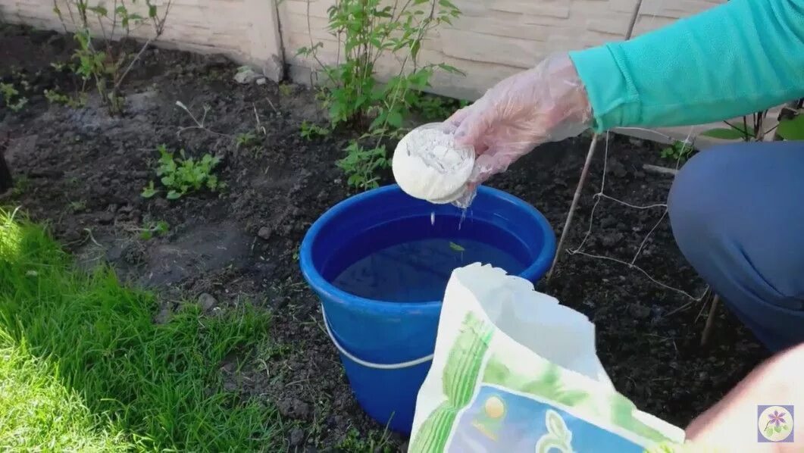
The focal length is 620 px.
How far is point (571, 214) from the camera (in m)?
1.482
